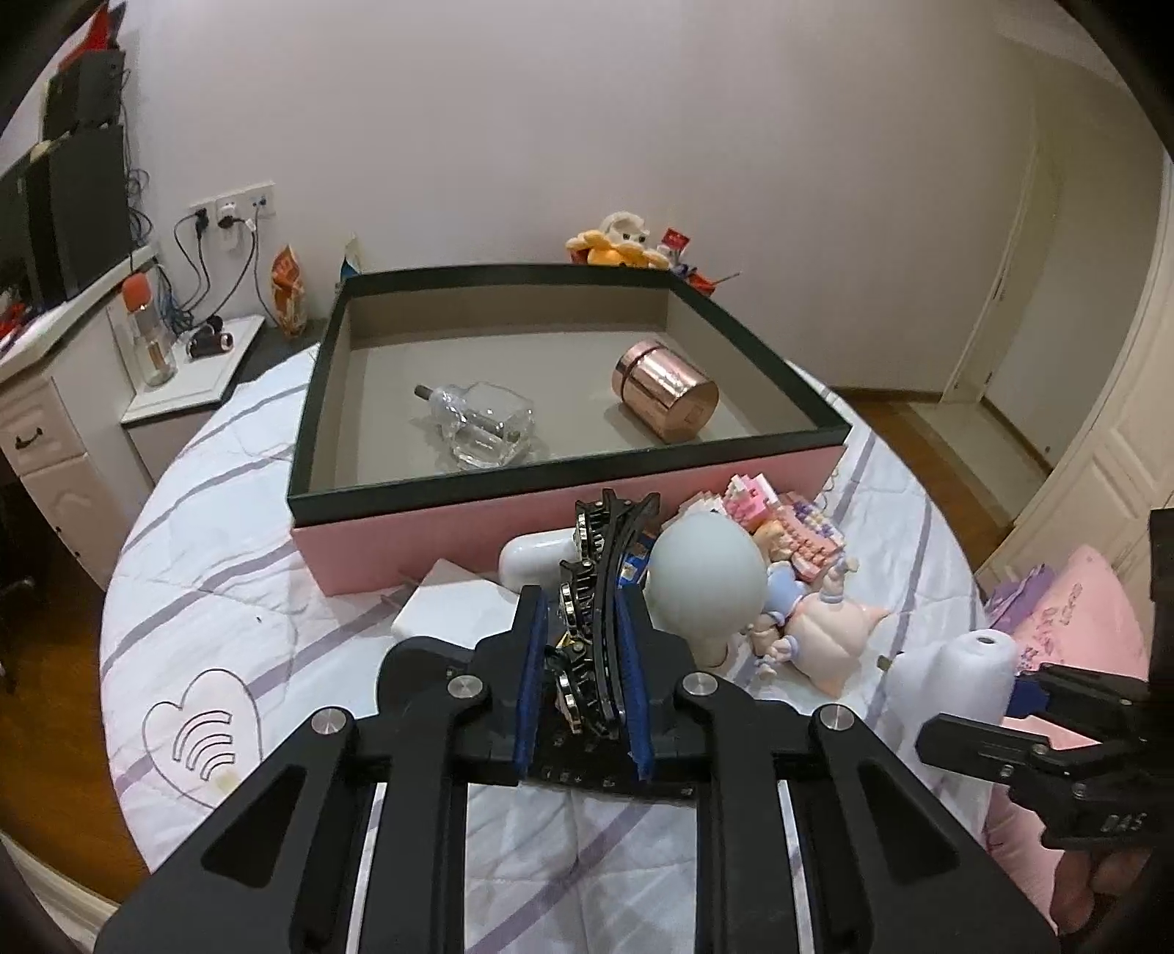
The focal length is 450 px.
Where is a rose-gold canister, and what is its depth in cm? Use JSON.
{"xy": [664, 388], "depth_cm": 25.1}
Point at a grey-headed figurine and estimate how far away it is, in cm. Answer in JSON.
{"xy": [704, 579], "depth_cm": 14.0}
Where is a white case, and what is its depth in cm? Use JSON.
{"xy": [531, 561], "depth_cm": 16.7}
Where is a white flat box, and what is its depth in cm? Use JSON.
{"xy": [456, 609], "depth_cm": 16.0}
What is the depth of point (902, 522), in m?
0.255
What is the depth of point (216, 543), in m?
0.172
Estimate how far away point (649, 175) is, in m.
1.002
